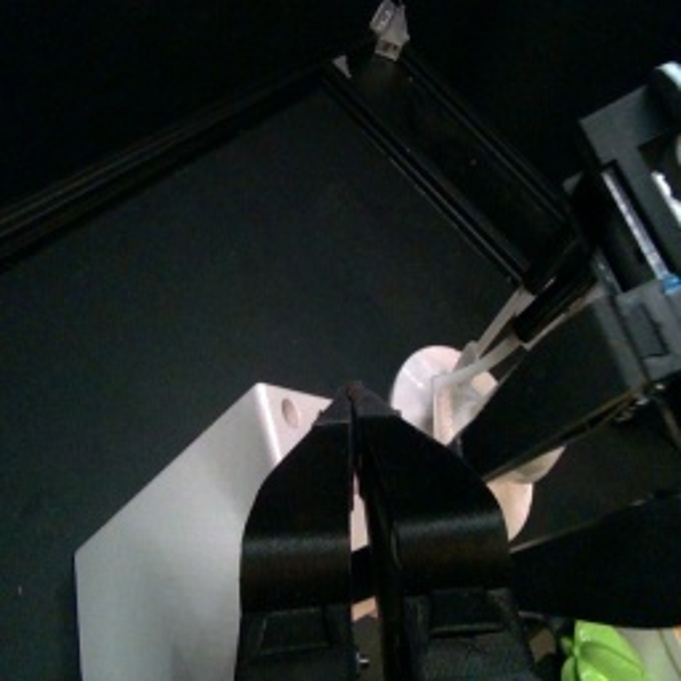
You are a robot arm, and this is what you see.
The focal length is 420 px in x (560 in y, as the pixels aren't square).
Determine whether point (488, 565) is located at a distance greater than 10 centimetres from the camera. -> nope
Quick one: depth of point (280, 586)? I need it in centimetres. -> Its depth is about 7.0 centimetres.
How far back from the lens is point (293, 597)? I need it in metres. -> Looks like 0.070 metres.
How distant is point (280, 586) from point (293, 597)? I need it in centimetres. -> Around 0.3 centimetres, point to point.
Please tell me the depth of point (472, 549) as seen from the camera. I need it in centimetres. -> Somewhere near 7.3 centimetres.
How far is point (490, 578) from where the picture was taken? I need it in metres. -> Point (490, 578) sits about 0.073 metres away.
